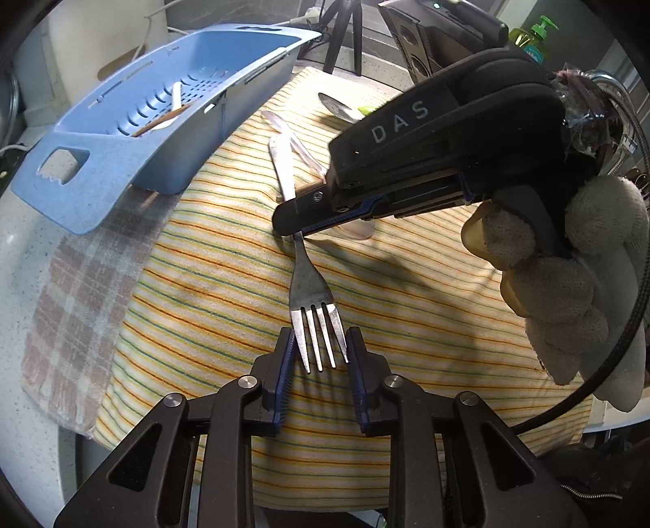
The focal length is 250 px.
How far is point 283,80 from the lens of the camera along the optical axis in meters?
0.234

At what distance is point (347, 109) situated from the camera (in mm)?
215

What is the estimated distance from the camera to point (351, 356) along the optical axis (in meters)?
0.099

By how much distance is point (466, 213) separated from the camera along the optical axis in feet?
0.681

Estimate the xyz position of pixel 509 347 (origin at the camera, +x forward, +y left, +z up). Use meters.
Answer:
(0.154, -0.156, -0.064)

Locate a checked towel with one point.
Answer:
(81, 292)

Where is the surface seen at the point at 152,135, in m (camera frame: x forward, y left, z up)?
(0.102, 0.096, 0.076)

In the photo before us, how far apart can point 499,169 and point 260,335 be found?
0.432 feet

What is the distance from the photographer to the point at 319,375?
12.1cm

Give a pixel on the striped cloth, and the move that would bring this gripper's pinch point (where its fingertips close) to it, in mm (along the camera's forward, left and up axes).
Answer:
(211, 284), offset (-2, 60, 26)

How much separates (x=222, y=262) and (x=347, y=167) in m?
0.089

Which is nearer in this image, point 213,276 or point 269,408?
point 269,408

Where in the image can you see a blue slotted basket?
[133, 134]

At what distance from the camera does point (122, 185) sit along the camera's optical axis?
0.088 metres

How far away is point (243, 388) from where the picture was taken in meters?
0.075

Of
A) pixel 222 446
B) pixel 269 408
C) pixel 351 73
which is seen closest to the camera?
pixel 222 446

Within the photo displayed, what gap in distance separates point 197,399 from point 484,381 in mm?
179

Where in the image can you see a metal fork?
[306, 280]

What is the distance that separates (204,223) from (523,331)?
0.268 meters

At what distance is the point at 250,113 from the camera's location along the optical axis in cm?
20.1

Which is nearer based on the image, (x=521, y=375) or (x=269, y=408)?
(x=269, y=408)
